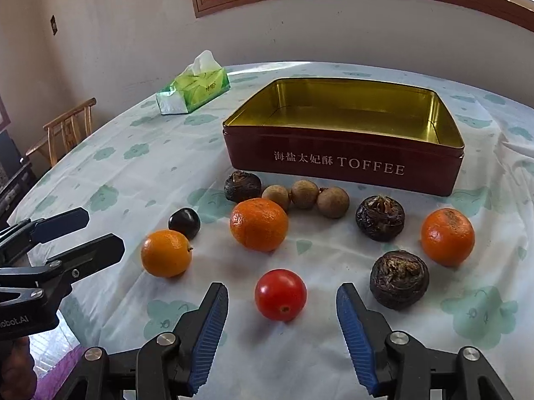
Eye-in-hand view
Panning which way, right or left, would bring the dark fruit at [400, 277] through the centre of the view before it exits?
right
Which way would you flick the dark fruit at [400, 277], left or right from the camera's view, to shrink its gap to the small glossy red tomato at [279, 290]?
left
